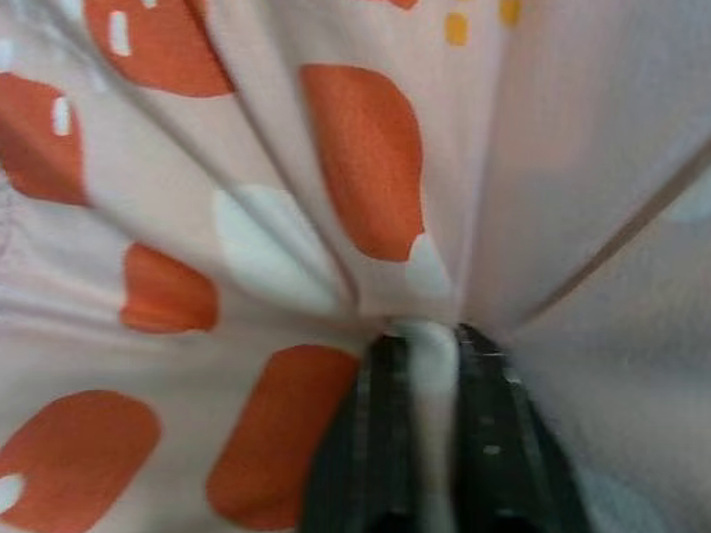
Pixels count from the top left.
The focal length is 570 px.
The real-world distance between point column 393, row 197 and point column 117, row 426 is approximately 6.0 cm.
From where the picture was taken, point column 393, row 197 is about 8.2 cm away.
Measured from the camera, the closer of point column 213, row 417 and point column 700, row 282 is point column 700, row 282.
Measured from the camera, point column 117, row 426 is 9.6 cm away.
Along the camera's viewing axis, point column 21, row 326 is 10.1 cm out.
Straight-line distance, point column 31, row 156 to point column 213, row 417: 5.3 cm.
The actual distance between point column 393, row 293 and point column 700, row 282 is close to 4.2 cm.
